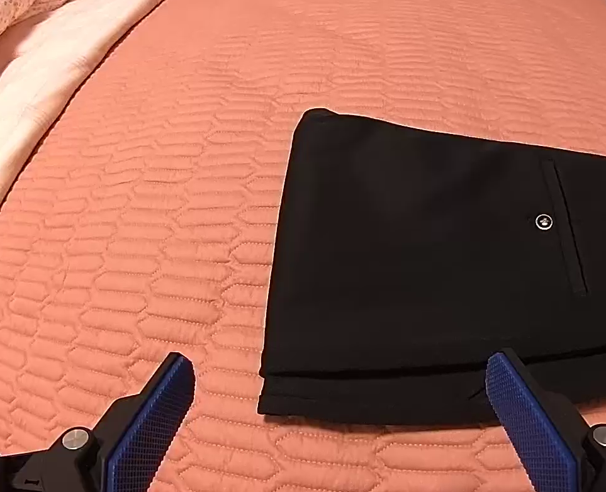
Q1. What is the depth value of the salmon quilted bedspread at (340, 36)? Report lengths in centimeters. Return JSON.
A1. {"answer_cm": 56.8}

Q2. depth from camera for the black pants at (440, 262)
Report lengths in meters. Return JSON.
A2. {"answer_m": 0.302}

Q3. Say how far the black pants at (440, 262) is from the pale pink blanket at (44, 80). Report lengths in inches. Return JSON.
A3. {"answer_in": 30.0}

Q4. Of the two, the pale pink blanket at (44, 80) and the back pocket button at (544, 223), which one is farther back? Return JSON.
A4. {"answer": "pale pink blanket"}

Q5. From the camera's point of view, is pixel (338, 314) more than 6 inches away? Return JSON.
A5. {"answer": true}

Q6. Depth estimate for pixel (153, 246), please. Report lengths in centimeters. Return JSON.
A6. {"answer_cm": 37.7}

